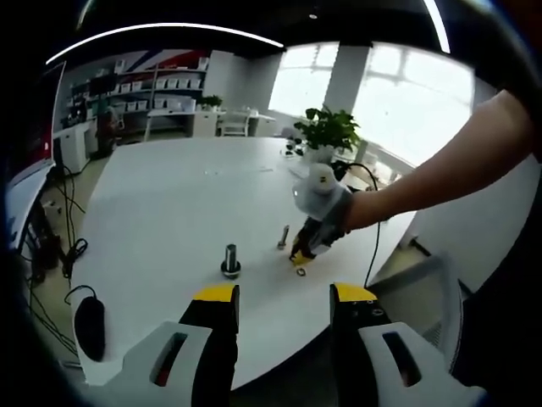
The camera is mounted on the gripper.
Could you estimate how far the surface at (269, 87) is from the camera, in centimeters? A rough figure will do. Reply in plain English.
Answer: Seen from the camera, the surface at (269, 87) lies at a depth of 390 cm.
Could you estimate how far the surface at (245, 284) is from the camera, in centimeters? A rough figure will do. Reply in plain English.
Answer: Seen from the camera, the surface at (245, 284) lies at a depth of 29 cm.
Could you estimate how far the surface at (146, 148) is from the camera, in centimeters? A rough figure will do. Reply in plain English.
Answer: Seen from the camera, the surface at (146, 148) lies at a depth of 71 cm.
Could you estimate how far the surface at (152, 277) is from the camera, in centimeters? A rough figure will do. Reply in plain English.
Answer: Seen from the camera, the surface at (152, 277) lies at a depth of 24 cm.
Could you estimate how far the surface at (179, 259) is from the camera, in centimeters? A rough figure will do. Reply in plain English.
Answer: Seen from the camera, the surface at (179, 259) lies at a depth of 29 cm.
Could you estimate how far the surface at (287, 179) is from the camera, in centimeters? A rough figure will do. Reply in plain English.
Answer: Seen from the camera, the surface at (287, 179) lies at a depth of 72 cm.
